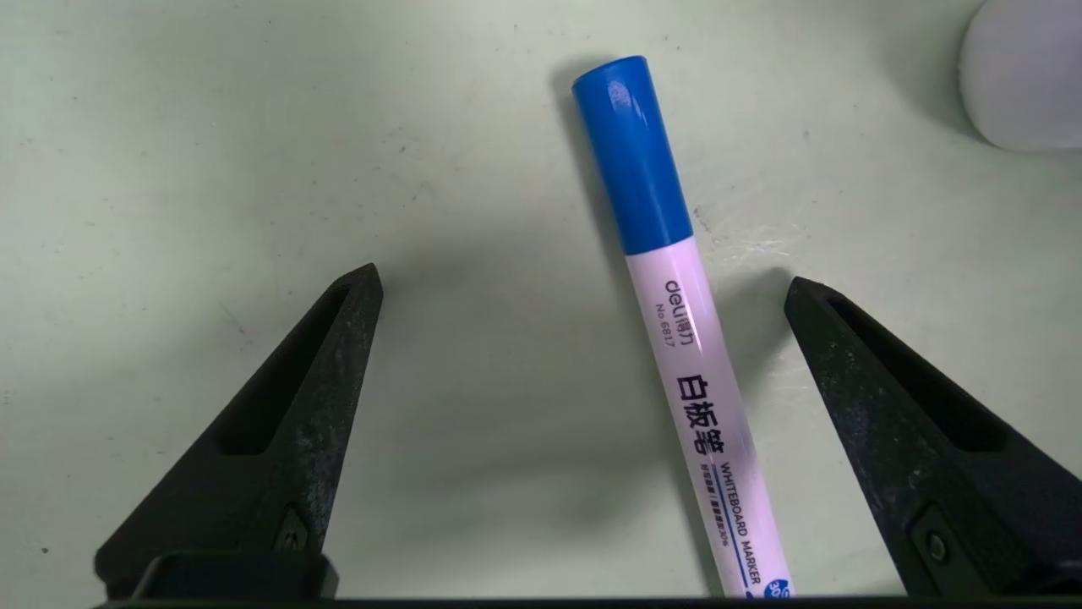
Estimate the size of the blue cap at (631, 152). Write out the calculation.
Real span ~ 3.8 cm
Edges: (605, 64), (660, 247)
Apparent span = sqrt((660 - 605)**2 + (247 - 64)**2) = 191 px
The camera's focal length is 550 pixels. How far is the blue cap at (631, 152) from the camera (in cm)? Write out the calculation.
Depth = focal length * real span / apparent span = 550 * 3.8 / 191 = 10.9 cm
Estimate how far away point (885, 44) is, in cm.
12.0
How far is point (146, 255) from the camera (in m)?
0.126
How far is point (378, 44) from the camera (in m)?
0.118
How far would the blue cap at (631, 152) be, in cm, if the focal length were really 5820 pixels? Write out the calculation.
Depth = focal length * real span / apparent span = 5820 * 3.8 / 191 = 115.8 cm
